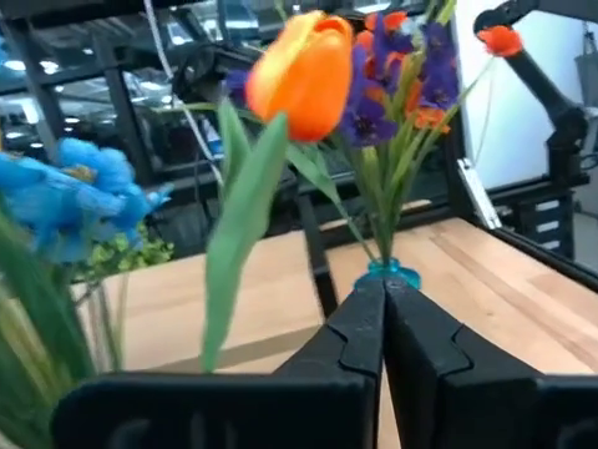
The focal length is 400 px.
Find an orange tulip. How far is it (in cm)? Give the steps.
Position in the image: (307, 75)
Endpoints: (268, 49), (347, 97)
Span in the image = √((347 - 268)² + (97 - 49)²) = 92 px
Actual span ≈ 3.3 cm
Depth = focal length · actual span / span in the image = 400 · 3.3 / 92 = 14.3 cm
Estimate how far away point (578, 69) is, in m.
3.148
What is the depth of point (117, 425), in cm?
3.7
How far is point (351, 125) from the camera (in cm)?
21.2
